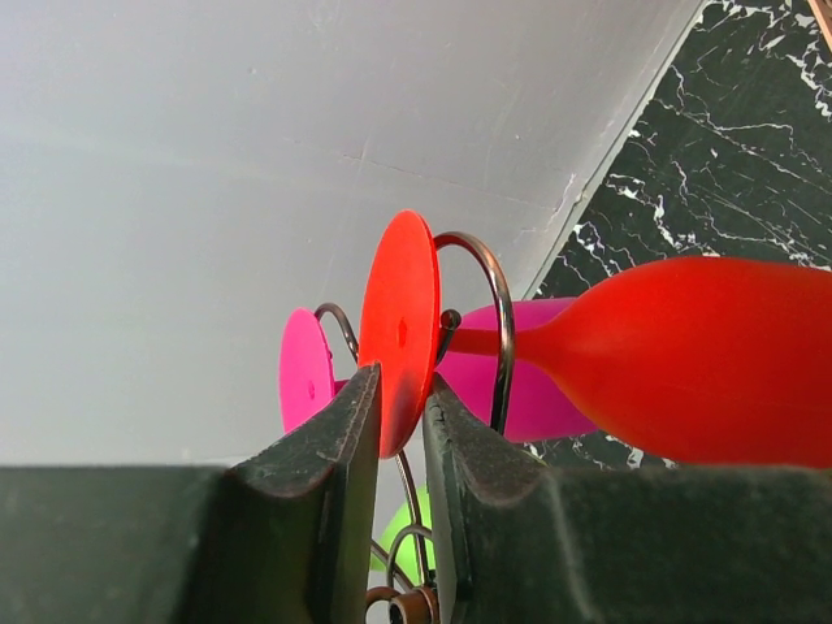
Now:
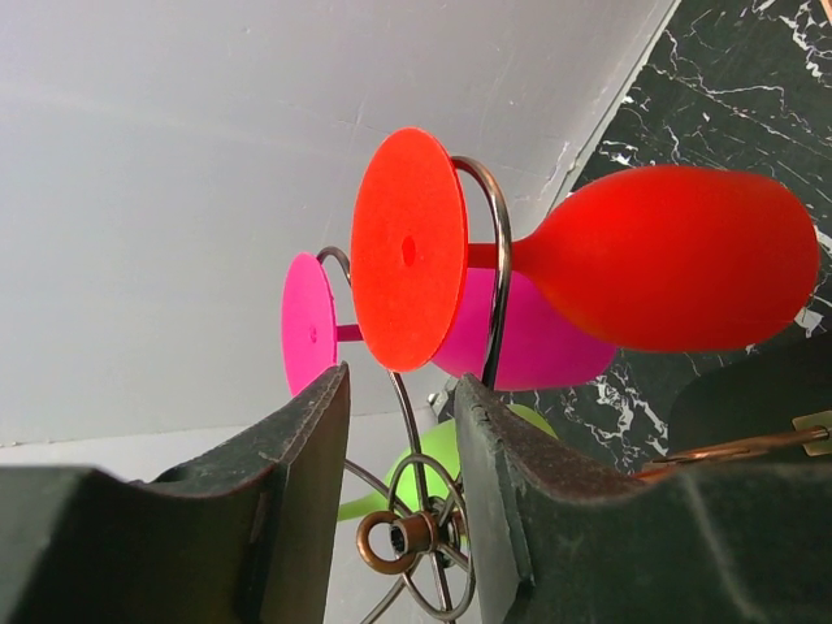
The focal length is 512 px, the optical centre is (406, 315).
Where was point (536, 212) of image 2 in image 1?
[542, 244]
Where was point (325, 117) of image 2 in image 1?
[330, 154]
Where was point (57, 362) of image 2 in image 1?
[62, 395]
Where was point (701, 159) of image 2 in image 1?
[709, 195]
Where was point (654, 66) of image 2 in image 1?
[661, 101]
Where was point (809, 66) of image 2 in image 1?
[818, 106]
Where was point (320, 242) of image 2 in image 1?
[325, 275]
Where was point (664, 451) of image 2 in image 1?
hidden
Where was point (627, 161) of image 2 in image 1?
[634, 195]
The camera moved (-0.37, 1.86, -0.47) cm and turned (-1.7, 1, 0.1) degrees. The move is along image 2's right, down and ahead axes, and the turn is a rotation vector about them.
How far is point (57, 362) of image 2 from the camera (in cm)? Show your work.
In image 1: (62, 395)
Lens distortion: small
Corrected for the turn = (62, 395) rotated by (1.7, -1, -0.1) degrees = (51, 381)
Disparity in y = 381 - 362 = 19 px
Pixels from centre = 381 - 315 = 66 px
Depth = (focal length × move down - pixels from centre × move ahead) / disparity = (512 × 1.86 - 66 × (-0.47)) / 19 = (952.32 - (-31.02)) / 19 = 983.34 / 19 = 51.8 cm
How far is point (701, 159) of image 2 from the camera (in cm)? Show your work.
In image 1: (709, 195)
Lens distortion: small
Corrected for the turn = (709, 195) rotated by (1.7, -1, -0.1) degrees = (699, 180)
Disparity in y = 180 - 159 = 21 px
Pixels from centre = 180 - 315 = -135 px
Depth = (focal length × move down - pixels from centre × move ahead) / disparity = (512 × 1.86 - (-135) × (-0.47)) / 21 = (952.32 - 63.45) / 21 = 888.87 / 21 = 42.3 cm
